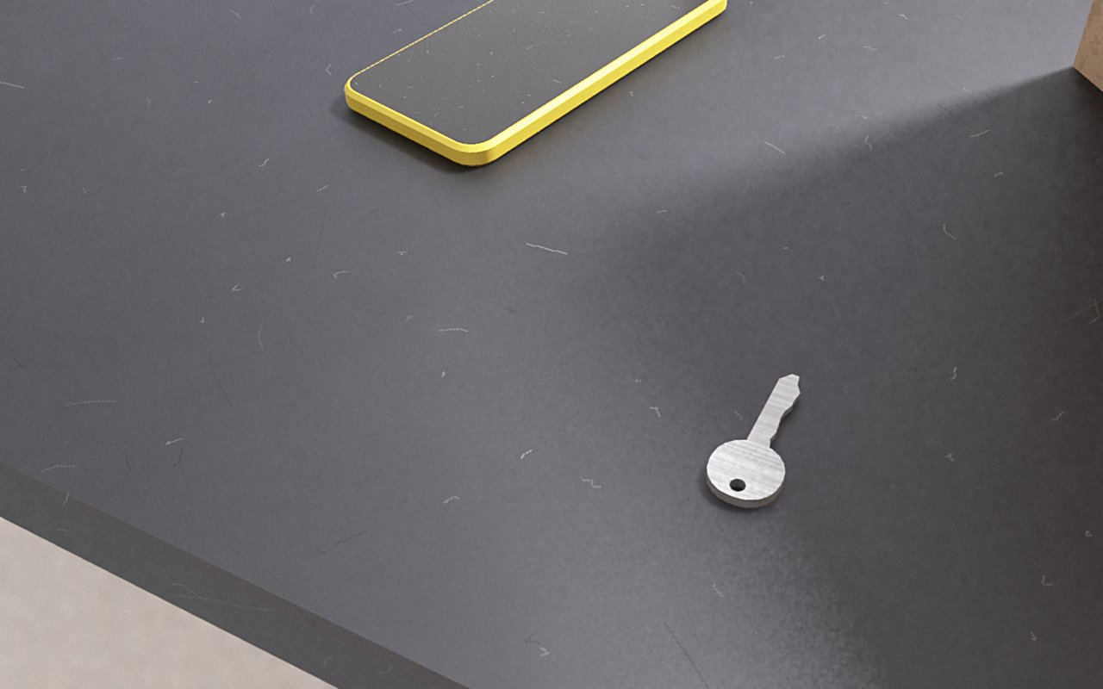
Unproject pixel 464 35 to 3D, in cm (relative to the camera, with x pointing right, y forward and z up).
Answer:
(-3.2, 41.9, 11.5)

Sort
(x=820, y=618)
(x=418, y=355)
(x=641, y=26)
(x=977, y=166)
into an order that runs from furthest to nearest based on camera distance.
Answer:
(x=641, y=26), (x=977, y=166), (x=418, y=355), (x=820, y=618)

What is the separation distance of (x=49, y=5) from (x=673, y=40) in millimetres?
261

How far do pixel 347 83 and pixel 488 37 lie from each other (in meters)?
0.057

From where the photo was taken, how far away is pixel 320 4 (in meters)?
0.460

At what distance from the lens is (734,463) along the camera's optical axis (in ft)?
0.893

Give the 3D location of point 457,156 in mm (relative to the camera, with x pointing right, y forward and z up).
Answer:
(-31, 370, 62)

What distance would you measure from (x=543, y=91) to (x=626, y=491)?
0.171 metres

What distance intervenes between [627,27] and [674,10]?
0.022m

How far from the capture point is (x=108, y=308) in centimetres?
32.8

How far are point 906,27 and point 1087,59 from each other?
0.215 ft

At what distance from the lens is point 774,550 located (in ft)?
0.844

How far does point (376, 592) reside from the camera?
0.254 metres

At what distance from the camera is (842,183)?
35.7 centimetres

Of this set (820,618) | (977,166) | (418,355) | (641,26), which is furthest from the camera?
(641,26)

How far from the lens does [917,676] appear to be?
0.765 ft

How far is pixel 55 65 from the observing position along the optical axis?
0.433 metres

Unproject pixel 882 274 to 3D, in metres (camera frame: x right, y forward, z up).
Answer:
(0.096, 0.325, 0.020)

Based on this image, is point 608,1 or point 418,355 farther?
point 608,1

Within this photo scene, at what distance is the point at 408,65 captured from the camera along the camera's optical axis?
406 mm

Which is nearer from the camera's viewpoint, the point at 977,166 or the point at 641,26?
the point at 977,166

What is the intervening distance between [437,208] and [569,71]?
80 mm

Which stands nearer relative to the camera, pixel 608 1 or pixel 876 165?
pixel 876 165
